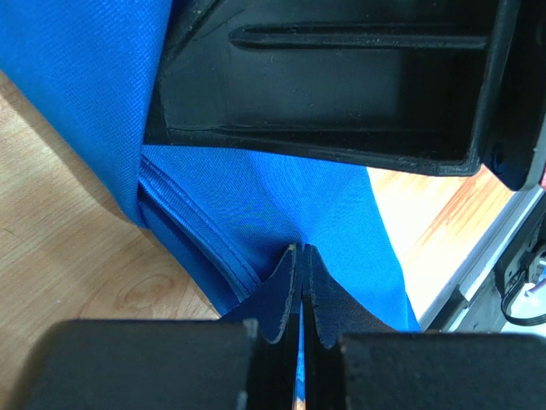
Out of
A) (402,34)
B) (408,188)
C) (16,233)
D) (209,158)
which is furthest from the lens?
(408,188)

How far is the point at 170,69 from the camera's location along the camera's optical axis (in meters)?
0.082

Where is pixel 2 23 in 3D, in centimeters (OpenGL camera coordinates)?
(-5.3, 3.6, -7.7)

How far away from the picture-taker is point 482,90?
63 mm

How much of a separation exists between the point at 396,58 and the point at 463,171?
0.027 metres

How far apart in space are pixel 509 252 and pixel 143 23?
352mm

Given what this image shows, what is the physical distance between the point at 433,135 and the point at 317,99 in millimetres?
27

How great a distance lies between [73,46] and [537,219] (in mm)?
391

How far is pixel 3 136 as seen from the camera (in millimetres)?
91

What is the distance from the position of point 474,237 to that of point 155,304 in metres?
0.245

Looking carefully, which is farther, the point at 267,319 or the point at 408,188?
the point at 408,188

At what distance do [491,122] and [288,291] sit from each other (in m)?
0.061

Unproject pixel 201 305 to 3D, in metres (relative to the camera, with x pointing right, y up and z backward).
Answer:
(-0.026, -0.037, -0.137)

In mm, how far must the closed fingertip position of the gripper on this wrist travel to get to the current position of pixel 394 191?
74

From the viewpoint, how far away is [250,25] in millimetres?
76

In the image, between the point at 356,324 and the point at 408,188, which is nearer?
the point at 356,324

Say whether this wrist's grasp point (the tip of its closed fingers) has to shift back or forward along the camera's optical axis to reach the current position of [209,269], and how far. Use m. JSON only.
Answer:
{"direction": "back", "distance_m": 0.021}

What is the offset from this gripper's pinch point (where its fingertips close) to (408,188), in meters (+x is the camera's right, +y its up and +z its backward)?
(0.063, 0.030, -0.050)

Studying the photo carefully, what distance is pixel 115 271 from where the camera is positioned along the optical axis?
11.5 cm

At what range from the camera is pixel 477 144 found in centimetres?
6.8

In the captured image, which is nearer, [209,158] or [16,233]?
[16,233]

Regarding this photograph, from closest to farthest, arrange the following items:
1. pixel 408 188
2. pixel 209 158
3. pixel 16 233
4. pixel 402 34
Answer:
1. pixel 402 34
2. pixel 16 233
3. pixel 209 158
4. pixel 408 188

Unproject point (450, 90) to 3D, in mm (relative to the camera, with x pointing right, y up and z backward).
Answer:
(37, 24, -75)

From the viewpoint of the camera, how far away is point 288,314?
0.266 feet

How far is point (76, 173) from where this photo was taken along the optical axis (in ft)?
0.333

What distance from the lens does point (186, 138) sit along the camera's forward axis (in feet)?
0.290

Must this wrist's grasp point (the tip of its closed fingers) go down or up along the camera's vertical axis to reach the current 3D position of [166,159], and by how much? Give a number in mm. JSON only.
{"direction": "up", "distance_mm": 34}
